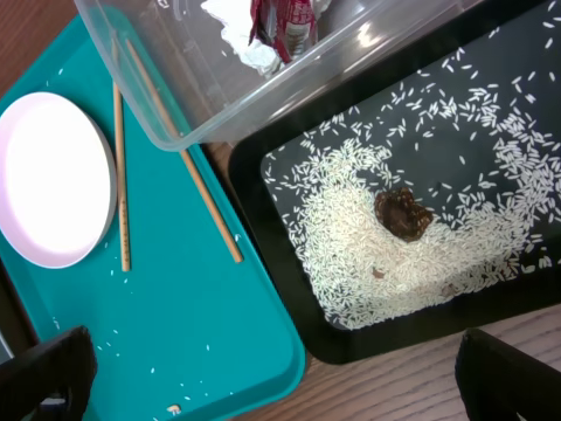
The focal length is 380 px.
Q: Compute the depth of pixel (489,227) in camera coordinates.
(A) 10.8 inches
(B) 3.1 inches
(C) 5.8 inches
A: (A) 10.8 inches
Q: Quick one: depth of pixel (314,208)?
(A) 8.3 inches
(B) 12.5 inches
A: (B) 12.5 inches
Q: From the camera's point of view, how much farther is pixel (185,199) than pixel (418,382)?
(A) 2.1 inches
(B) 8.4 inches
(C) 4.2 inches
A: (A) 2.1 inches
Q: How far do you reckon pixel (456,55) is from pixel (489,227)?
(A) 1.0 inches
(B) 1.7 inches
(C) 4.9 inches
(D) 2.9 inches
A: (C) 4.9 inches
